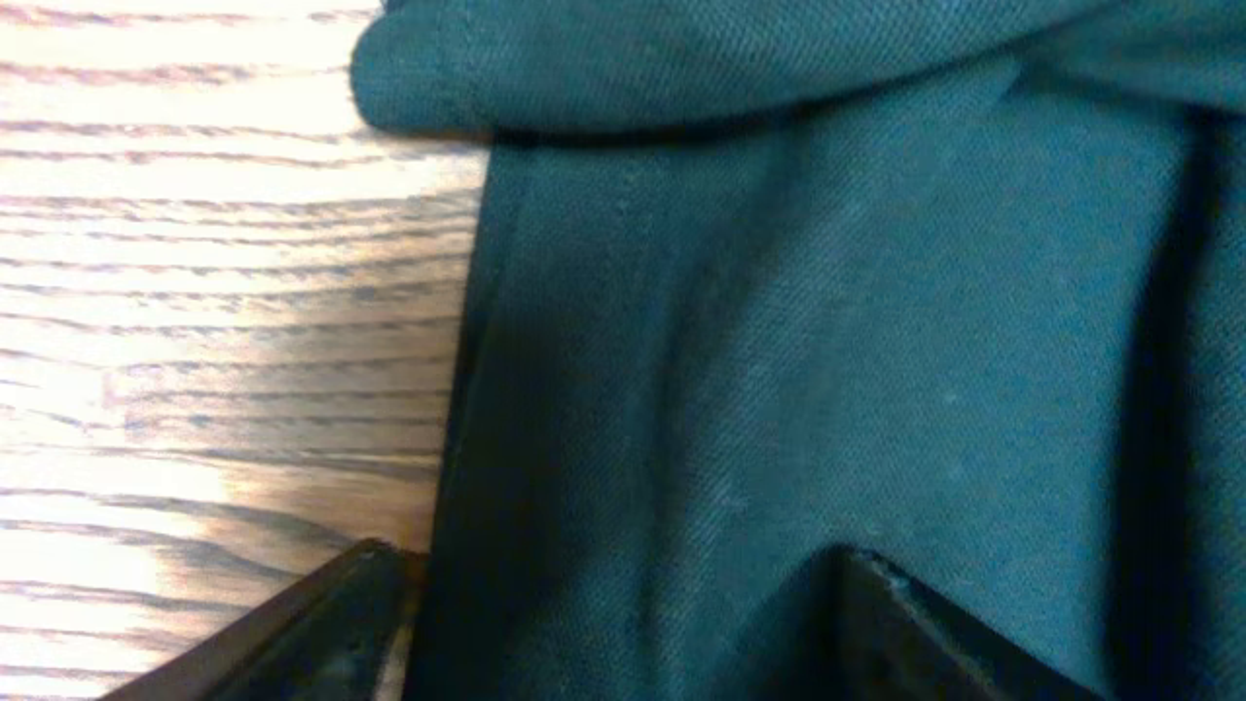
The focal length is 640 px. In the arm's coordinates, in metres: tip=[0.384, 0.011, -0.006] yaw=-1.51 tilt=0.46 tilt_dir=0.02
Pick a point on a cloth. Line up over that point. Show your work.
Cloth: at (853, 314)
Where the gripper would land: (618, 576)
Error right in the image ≈ 0.032 m
Error up in the image ≈ 0.039 m
Image right, in the arm's axes = (cos(yaw), sin(yaw)) = (cos(-1.51), sin(-1.51)) = (0.061, -0.998)
Image up, in the arm's axes = (-sin(yaw), cos(yaw)) = (0.998, 0.061)
Move = error right * image right + error up * image up = 0.032 * (0.061, -0.998) + 0.039 * (0.998, 0.061) = (0.041, -0.030) m
New position = tip + move = (0.384, 0.011) + (0.041, -0.030) = (0.425, -0.019) m
Length of the move = sqrt(0.041^2 + (-0.030)^2) = 0.051 m
Lined up to begin with (within 0.02 m)? 0.051 >= 0.02, so no
